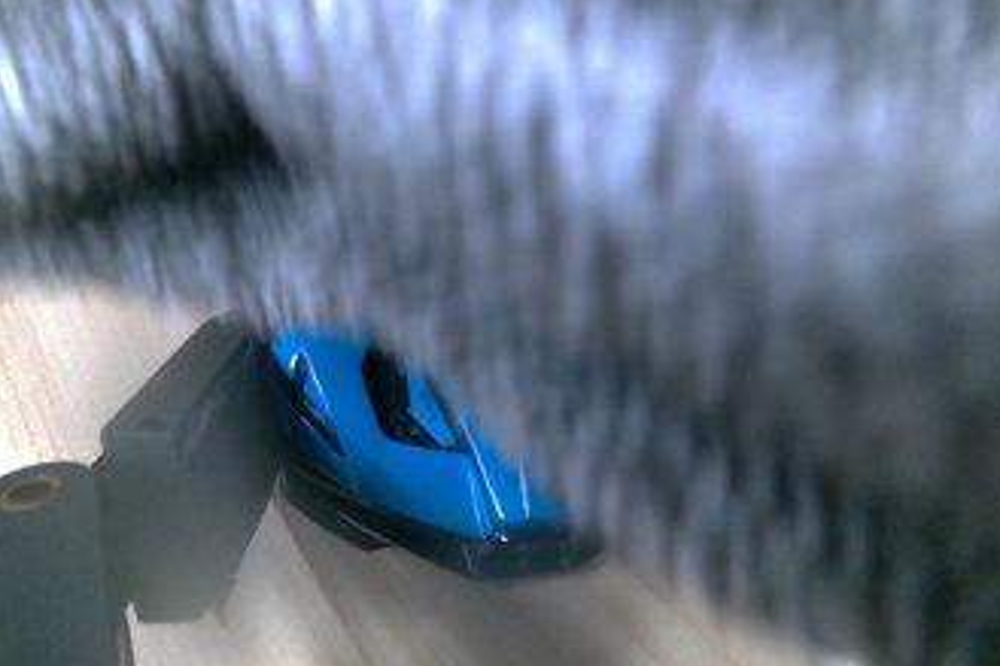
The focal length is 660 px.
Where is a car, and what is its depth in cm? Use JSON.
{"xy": [399, 475], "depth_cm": 8.2}
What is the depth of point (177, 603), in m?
0.072
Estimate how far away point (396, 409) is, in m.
0.085
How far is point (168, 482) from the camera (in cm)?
6.8
